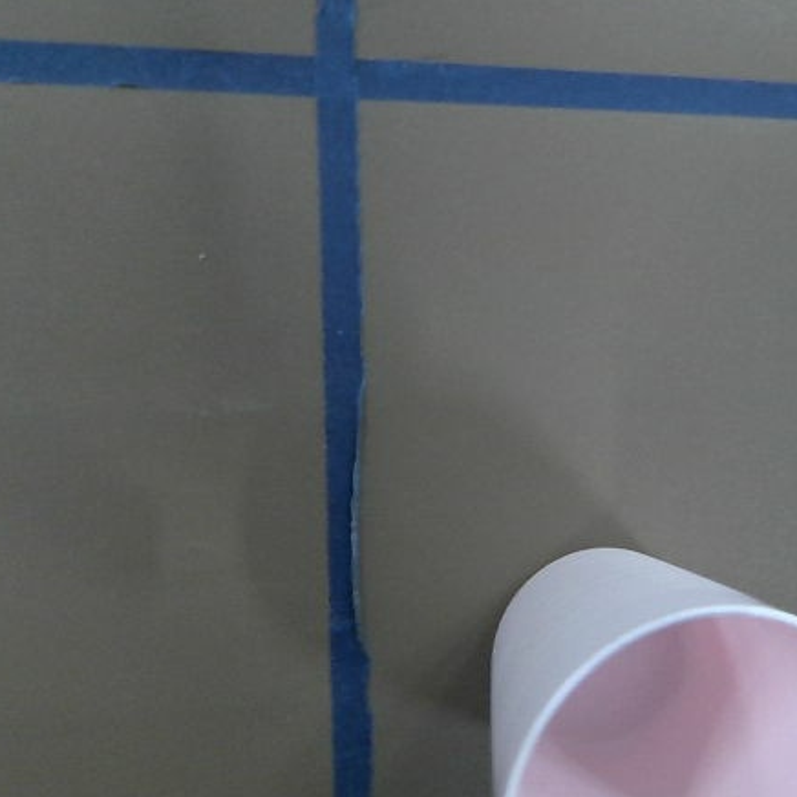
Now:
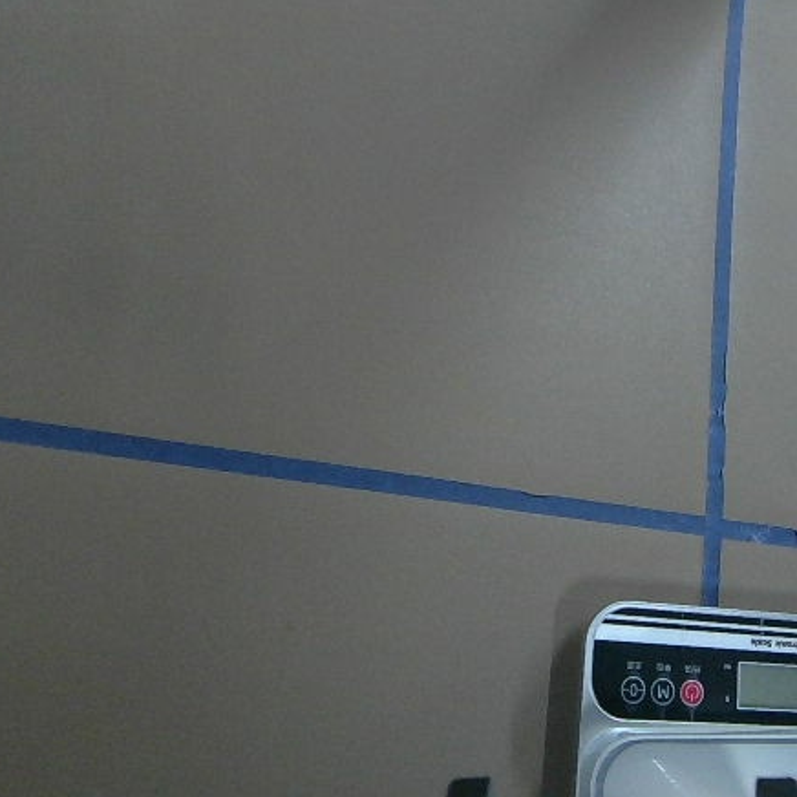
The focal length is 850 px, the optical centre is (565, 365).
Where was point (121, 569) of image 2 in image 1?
out of view
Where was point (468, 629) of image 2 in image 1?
out of view
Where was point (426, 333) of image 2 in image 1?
out of view
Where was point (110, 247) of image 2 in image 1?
out of view
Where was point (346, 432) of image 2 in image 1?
out of view
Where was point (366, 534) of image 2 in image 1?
out of view
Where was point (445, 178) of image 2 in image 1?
out of view
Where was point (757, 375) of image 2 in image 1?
out of view
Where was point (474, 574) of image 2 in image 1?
out of view
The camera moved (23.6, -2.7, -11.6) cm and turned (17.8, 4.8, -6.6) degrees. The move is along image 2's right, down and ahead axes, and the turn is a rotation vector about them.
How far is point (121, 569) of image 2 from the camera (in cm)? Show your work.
In image 1: out of view, so can't triangulate
Estimated depth ~ 35.7 cm
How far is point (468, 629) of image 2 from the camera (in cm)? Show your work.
In image 1: out of view, so can't triangulate
Estimated depth ~ 39.4 cm
